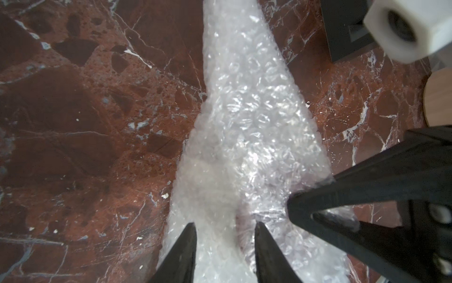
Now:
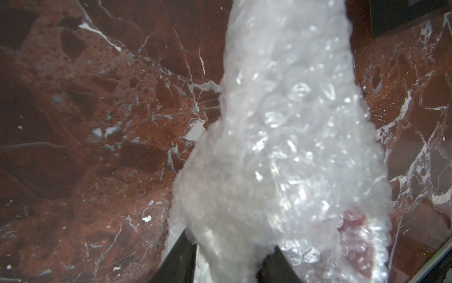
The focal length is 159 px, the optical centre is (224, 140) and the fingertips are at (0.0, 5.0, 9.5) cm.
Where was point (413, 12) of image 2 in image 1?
[355, 45]
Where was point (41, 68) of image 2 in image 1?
[96, 79]
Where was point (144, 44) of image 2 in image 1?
[168, 64]
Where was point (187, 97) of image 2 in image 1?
[197, 102]
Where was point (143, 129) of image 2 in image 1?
[164, 124]
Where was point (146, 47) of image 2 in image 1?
[169, 66]
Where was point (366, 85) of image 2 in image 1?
[331, 97]
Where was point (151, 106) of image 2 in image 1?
[171, 107]
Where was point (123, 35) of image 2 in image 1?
[153, 58]
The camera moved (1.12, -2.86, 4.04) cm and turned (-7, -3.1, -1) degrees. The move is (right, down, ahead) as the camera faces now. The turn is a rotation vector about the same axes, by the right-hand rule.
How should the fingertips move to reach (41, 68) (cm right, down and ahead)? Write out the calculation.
Same point in image 1: (96, 79)
Lens distortion: small
Corrected for the turn = (96, 79) rotated by (7, 3.1, 1) degrees = (104, 56)
Shift in x = 104 - 41 = 63 px
Pixels from centre = 104 - 224 = -120 px
Depth = (focal length · move right - pixels from centre · move ahead) / shift = (159 · 1.12 - (-120) · 4.04) / 63 = (178.08 - (-484.8)) / 63 = 662.88 / 63 = 10.5 cm
Right of the camera ≈ -12.2 cm
Down from the camera ≈ -4.5 cm
From the fingertips = (right, down, depth) - fingertips = (-12.2, -4.5, 10.5) - (0.0, 5.0, 9.5) = (-12.2, -9.5, 1.0) cm
Would closing now pinch that exact spot? no
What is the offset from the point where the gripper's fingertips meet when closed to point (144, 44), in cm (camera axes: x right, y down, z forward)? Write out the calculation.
Same point in image 1: (168, 64)
Lens distortion: small
Corrected for the turn = (168, 64) rotated by (7, 3.1, 1) degrees = (176, 39)
Shift in x = 176 - 144 = 32 px
Pixels from centre = 176 - 224 = -48 px
Depth = (focal length · move right - pixels from centre · move ahead) / shift = (159 · 1.12 - (-48) · 4.04) / 32 = (178.08 - (-193.92)) / 32 = 372 / 32 = 11.6 cm
Right of the camera ≈ -5.9 cm
Down from the camera ≈ -6.6 cm
From the fingertips = (right, down, depth) - fingertips = (-5.9, -6.6, 11.6) - (0.0, 5.0, 9.5) = (-5.9, -11.6, 2.1) cm
Would closing now pinch that exact spot? no
